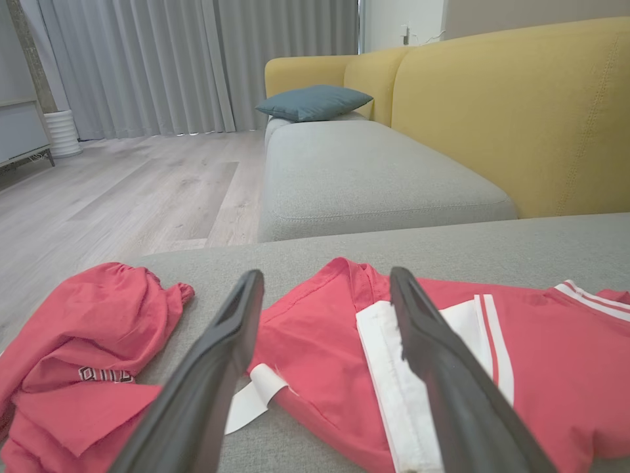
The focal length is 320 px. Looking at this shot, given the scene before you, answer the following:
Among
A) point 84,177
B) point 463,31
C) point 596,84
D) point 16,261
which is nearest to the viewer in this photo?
point 596,84

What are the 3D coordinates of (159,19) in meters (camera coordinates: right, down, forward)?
(-1.496, -2.096, 3.147)

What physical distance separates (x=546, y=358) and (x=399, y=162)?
2.223 feet

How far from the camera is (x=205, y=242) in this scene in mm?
1284

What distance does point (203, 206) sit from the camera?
1636 millimetres

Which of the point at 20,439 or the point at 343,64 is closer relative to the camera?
the point at 20,439

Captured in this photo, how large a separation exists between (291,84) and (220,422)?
2.95 meters

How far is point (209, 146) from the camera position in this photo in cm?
294.4

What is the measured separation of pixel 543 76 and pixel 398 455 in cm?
78.5

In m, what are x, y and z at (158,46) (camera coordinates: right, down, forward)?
(-1.551, -1.881, 3.242)

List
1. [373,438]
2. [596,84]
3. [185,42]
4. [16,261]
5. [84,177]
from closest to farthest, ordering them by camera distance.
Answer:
1. [373,438]
2. [596,84]
3. [16,261]
4. [84,177]
5. [185,42]

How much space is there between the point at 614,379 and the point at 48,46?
4.44 meters

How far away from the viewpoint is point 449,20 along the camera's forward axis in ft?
5.18

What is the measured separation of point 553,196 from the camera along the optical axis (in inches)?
25.55

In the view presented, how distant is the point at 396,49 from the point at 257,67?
2.22 metres

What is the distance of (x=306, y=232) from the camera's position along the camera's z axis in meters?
0.64

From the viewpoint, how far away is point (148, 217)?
5.042 ft

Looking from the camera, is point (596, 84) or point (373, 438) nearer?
point (373, 438)

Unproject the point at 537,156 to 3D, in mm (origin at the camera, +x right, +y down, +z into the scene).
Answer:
(475, -173, 668)

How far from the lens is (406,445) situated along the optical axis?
17.8 centimetres

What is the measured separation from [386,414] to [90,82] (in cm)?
424.9

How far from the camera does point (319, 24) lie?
332.4 cm

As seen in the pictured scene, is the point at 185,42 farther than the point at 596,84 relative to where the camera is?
Yes
